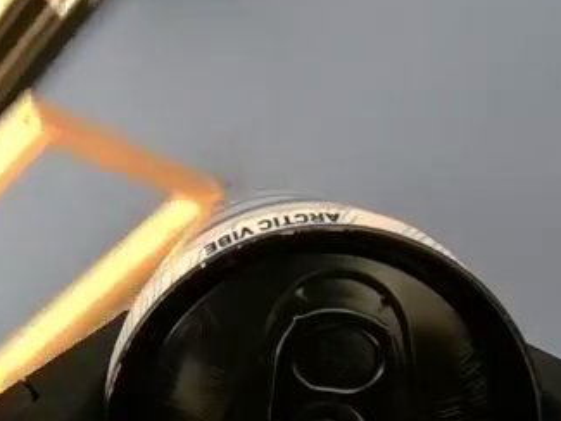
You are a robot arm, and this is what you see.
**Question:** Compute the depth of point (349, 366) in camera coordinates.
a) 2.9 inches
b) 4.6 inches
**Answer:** a

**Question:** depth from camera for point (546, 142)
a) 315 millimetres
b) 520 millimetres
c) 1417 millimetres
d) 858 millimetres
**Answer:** a

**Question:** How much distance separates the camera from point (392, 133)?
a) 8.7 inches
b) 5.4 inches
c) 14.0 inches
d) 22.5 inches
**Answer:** c

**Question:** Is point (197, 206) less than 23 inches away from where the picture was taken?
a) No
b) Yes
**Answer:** b

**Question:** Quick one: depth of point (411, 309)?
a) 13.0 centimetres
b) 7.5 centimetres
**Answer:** b

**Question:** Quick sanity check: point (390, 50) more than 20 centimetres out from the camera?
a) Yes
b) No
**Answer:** a

